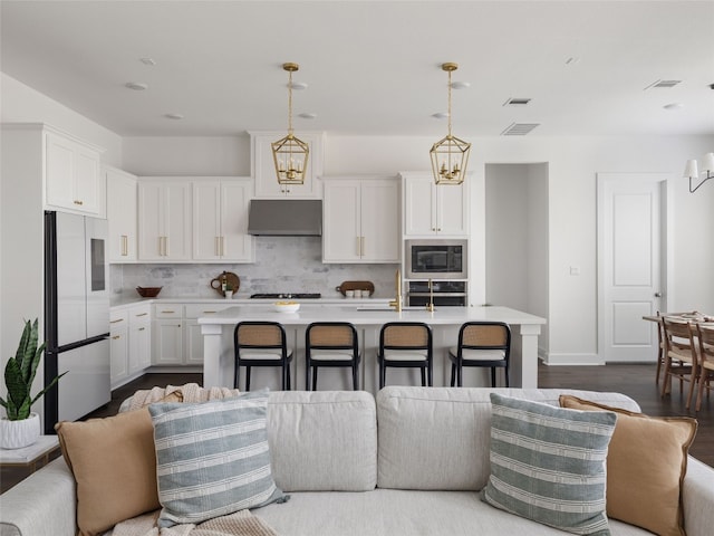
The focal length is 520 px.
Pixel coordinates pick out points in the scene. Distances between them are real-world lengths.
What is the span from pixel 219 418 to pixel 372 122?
483 cm

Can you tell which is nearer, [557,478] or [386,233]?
[557,478]

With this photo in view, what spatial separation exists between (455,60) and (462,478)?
128 inches

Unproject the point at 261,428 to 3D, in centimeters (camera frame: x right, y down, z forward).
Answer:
(-36, 60, 196)

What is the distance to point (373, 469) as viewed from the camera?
6.78ft

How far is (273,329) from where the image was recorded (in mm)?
3932

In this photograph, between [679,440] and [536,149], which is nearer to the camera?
[679,440]

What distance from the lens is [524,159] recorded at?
270 inches

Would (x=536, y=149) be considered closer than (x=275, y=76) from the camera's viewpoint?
No

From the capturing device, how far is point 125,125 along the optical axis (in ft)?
20.3

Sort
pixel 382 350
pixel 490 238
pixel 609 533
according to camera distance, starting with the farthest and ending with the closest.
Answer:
1. pixel 490 238
2. pixel 382 350
3. pixel 609 533

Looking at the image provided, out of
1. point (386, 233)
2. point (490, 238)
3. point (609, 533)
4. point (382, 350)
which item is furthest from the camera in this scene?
point (490, 238)

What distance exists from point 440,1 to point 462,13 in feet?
0.74

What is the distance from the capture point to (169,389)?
2.24m

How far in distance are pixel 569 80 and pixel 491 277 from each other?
3.77m

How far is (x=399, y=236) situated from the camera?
6.52 m

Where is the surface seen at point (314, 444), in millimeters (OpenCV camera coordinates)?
(-170, 701, 2055)

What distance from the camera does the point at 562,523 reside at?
1.72m

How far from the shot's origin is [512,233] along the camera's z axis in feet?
25.8

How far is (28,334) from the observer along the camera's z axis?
2830 millimetres

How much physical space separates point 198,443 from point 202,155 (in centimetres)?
564

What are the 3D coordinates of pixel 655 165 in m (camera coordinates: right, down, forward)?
(3.95, -1.35, 6.86)

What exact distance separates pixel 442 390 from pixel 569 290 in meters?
5.29
